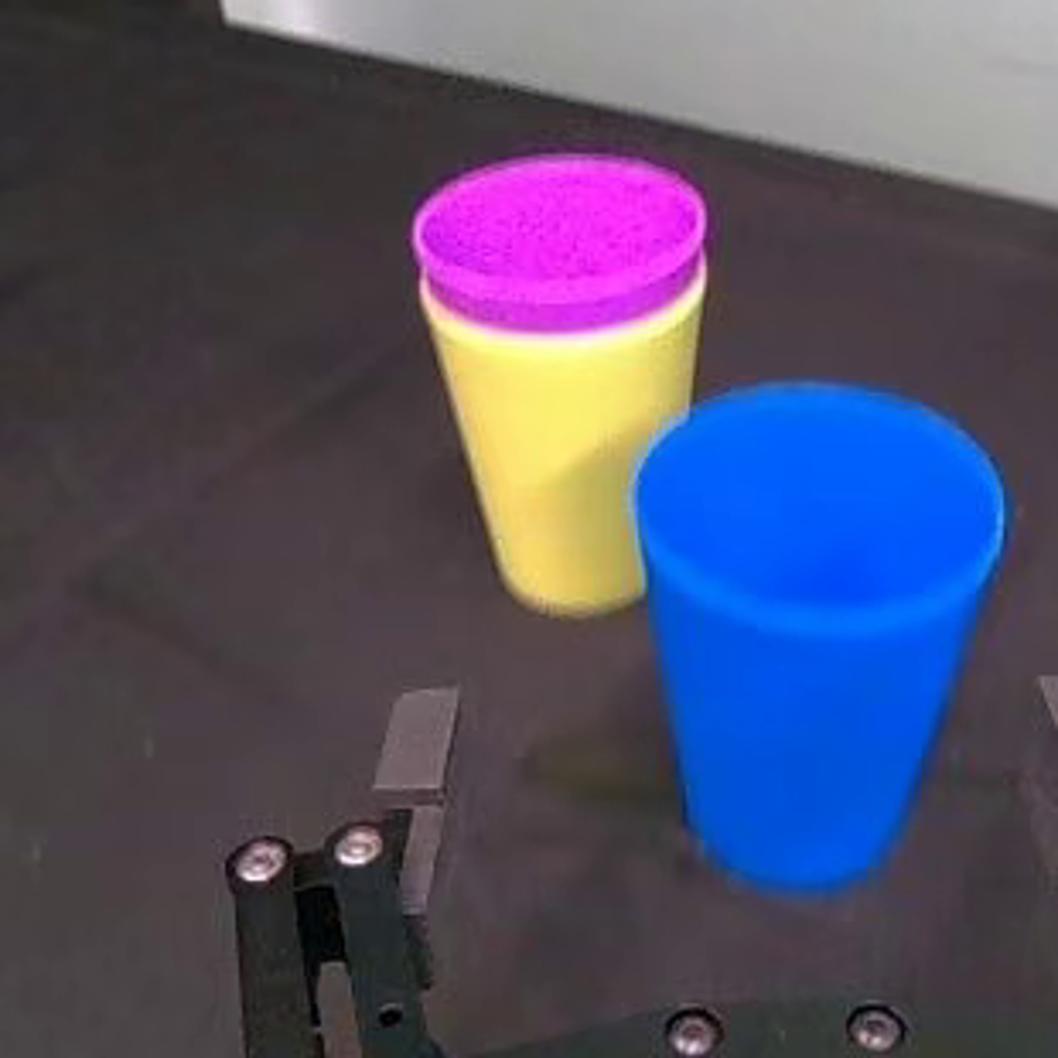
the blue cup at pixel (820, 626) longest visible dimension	9.4 centimeters.
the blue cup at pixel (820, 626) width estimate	5.4 centimeters.
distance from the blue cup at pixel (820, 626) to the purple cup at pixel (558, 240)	14.3 centimeters.
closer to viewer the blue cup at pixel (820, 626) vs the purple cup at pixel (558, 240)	The blue cup.
